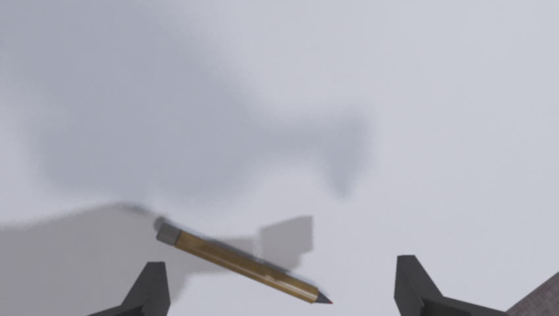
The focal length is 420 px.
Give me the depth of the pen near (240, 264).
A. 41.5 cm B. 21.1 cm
B

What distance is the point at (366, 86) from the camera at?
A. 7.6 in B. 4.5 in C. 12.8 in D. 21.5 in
A

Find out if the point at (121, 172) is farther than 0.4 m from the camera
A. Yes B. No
B

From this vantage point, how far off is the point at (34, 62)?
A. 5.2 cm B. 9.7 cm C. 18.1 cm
C

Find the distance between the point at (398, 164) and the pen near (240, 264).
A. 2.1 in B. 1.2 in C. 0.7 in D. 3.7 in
D

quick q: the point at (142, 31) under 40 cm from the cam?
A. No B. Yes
B

